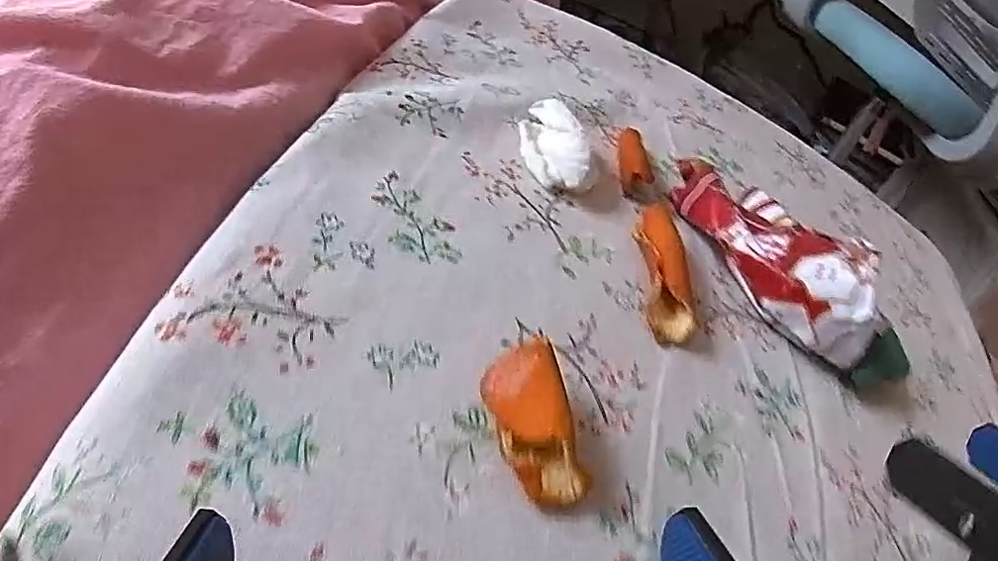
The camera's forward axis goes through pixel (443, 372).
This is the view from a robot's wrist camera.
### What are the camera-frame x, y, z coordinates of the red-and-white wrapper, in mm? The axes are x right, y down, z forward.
(171, -33, 245)

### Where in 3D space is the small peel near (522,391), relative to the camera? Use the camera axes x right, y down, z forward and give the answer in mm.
(23, 11, 179)

